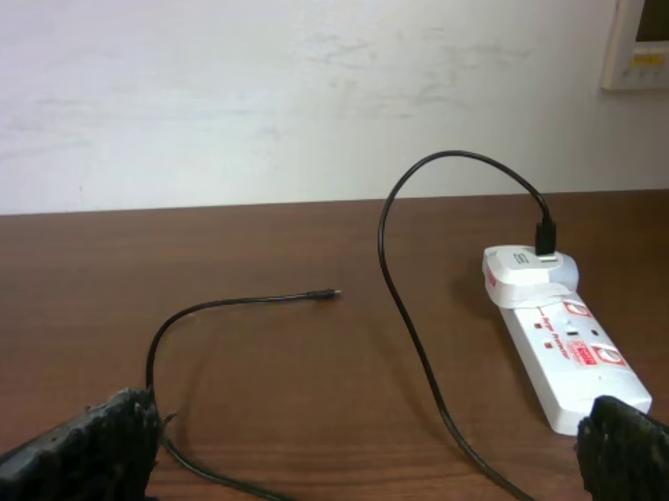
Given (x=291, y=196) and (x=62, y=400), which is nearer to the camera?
(x=62, y=400)

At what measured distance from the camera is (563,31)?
51.4 cm

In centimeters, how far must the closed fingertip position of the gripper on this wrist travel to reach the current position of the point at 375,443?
21.2

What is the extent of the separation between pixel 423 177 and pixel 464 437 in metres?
0.401

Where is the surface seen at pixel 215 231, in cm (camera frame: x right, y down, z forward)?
(-14.4, -2.3, 56.8)

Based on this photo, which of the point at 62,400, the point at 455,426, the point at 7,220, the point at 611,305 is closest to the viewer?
the point at 455,426

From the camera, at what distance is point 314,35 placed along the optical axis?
527 mm

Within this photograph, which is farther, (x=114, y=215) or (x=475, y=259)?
(x=114, y=215)

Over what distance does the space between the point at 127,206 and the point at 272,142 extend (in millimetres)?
224

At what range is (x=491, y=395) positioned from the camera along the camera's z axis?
312mm

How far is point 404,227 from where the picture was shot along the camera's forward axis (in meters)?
0.551

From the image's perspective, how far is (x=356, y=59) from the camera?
53.8 centimetres

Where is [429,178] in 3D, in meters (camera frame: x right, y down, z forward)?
(0.133, -0.099, 0.617)

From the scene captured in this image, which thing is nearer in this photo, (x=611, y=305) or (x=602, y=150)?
(x=611, y=305)

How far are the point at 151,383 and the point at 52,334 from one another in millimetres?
126

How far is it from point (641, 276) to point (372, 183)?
340 millimetres

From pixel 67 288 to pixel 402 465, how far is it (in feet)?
1.250

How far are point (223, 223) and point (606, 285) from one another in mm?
446

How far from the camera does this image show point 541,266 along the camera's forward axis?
34.7 centimetres

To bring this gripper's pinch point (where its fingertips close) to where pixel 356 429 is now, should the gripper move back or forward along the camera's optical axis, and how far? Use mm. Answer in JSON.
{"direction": "forward", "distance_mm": 203}

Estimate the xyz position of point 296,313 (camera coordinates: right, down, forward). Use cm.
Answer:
(-3.3, 5.7, 41.3)

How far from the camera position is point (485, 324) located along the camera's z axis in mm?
380

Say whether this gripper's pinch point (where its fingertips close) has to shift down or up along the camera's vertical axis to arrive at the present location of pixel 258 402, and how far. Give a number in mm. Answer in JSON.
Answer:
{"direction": "down", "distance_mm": 73}

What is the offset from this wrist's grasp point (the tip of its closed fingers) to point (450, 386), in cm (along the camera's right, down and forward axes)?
(7.7, 6.4, 22.9)

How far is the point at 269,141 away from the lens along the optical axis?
592 mm

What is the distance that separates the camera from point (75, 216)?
2.087 feet

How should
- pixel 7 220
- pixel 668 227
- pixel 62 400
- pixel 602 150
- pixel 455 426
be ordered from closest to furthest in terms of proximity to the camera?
pixel 455 426, pixel 62 400, pixel 668 227, pixel 602 150, pixel 7 220
